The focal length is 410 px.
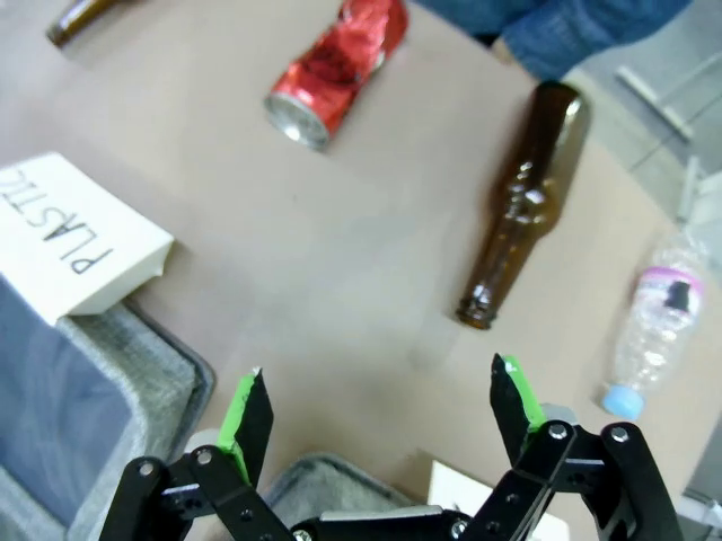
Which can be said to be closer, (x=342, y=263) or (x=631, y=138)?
(x=342, y=263)

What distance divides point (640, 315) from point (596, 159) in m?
0.13

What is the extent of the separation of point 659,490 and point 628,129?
52.60 inches

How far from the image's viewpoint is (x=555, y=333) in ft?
0.89

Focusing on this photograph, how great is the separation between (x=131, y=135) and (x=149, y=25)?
0.408 ft

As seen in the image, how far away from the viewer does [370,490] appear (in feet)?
0.82

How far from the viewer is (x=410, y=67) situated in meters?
0.30

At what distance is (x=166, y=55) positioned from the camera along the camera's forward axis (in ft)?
0.99

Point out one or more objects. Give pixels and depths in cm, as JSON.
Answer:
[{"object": "blue cap", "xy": [623, 401], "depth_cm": 24.9}]

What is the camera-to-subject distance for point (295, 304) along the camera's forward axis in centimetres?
27.7

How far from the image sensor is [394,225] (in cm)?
28.4

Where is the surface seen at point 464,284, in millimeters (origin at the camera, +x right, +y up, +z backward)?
(77, -2, -277)

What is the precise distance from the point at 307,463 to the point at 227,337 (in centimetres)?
10.2

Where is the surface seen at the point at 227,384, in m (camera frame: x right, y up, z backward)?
(-0.086, -0.071, -0.268)

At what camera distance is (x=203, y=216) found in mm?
287

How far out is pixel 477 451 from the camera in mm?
257

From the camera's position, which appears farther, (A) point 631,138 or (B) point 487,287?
(A) point 631,138
